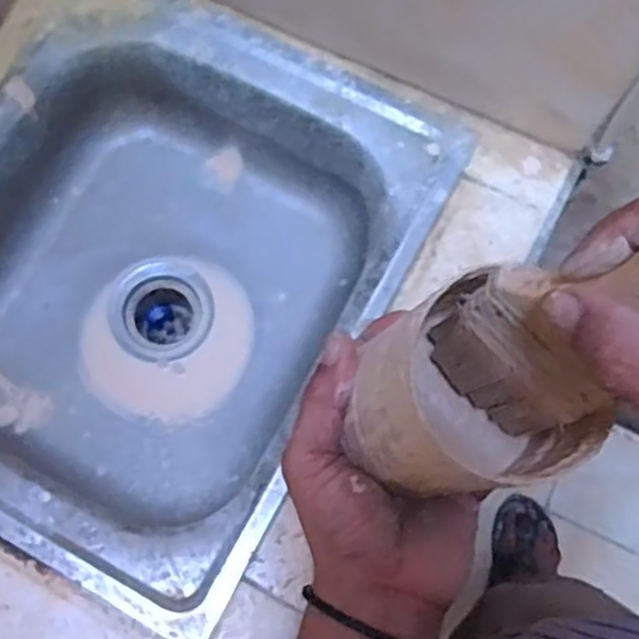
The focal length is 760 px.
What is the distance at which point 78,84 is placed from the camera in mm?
722

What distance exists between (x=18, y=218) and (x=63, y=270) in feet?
0.225

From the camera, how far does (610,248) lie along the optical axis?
24.1cm

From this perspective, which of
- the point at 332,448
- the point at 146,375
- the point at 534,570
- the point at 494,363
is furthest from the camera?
the point at 534,570

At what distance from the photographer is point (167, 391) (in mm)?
748

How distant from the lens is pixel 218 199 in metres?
0.805

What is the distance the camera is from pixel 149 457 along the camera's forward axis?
0.716 metres

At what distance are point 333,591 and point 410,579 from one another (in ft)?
0.118

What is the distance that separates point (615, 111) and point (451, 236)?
0.529ft

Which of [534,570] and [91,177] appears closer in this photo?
[91,177]

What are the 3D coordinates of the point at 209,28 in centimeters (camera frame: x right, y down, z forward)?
(-10.3, -26.7, 71.6)

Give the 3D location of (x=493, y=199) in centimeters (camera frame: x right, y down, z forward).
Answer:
(15.3, -10.5, 70.8)

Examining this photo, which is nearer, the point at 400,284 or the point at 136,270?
the point at 400,284

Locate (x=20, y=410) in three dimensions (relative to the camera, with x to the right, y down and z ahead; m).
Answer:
(-0.295, 0.089, 0.720)

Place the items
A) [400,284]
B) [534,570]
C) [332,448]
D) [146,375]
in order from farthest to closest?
[534,570], [146,375], [400,284], [332,448]

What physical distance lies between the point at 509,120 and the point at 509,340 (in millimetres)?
469

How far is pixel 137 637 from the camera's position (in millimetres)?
568

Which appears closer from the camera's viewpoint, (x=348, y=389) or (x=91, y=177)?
(x=348, y=389)

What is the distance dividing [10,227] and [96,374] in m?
0.174

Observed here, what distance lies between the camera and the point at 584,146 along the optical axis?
2.334 feet

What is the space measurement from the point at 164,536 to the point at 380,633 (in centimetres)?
28.3

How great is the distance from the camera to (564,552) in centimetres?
137.3

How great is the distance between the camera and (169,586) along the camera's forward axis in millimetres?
573
